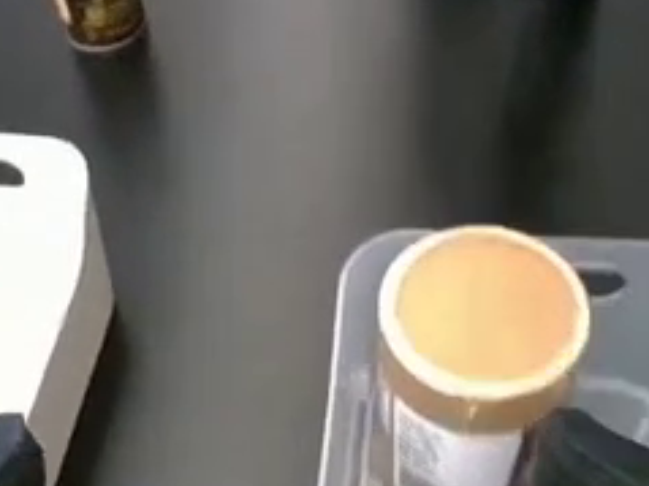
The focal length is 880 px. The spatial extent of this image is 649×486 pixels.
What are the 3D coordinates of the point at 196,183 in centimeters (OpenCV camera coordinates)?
(-6.7, -3.1, 45.3)

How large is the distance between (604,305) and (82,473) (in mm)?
218

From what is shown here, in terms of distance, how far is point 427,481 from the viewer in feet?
0.967

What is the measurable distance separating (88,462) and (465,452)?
0.569ft

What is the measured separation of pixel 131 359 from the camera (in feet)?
1.283

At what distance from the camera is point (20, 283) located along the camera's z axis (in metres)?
0.404

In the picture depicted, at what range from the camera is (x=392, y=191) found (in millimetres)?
443

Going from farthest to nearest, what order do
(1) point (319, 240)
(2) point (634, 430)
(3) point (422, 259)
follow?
(1) point (319, 240) → (2) point (634, 430) → (3) point (422, 259)

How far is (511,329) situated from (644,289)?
9.5 centimetres

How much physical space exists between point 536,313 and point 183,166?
250mm

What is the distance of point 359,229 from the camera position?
430 millimetres

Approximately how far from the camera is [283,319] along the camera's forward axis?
0.401m

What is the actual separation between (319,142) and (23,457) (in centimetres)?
38.7

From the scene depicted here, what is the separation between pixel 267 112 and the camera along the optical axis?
1.574ft

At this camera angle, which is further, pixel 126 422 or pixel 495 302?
pixel 126 422

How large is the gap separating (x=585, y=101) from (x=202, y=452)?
26.5cm

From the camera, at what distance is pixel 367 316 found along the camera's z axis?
0.311 meters

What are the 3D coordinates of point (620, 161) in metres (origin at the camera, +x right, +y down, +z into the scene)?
(0.140, -0.038, 0.448)

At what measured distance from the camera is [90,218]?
0.356 m

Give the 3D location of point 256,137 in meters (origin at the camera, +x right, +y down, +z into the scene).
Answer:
(-0.037, -0.055, 0.469)

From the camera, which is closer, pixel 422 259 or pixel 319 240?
pixel 422 259

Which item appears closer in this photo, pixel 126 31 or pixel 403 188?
pixel 403 188

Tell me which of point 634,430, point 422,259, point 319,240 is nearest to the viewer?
point 422,259
